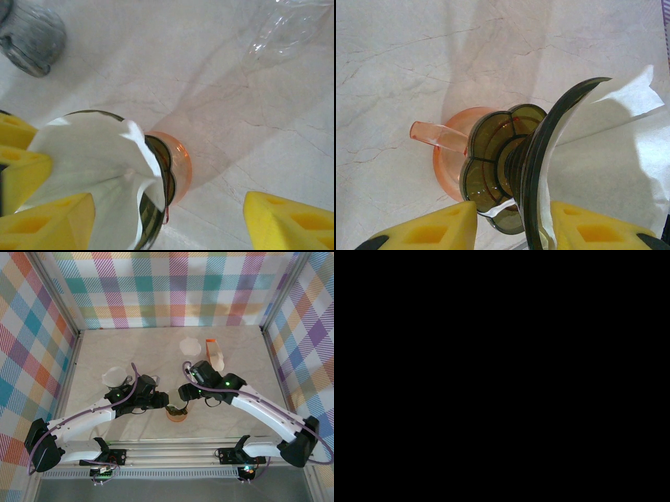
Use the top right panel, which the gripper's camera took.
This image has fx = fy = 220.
the white paper filter at [612, 162] forward distance from tips along the tool axis (centimeters): 3.8
required lateral move for the white paper filter at [612, 162]: right
